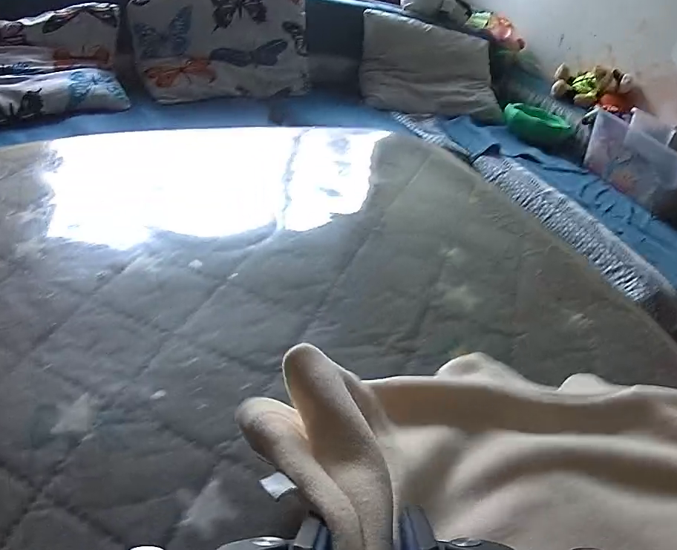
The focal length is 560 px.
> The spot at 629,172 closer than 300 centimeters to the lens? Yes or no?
Yes.
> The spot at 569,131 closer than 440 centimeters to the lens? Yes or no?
Yes.
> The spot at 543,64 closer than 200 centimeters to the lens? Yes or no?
No.
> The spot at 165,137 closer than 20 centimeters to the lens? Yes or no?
No.
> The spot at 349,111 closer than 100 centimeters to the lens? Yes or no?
No.
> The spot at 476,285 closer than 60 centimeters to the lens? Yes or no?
Yes.
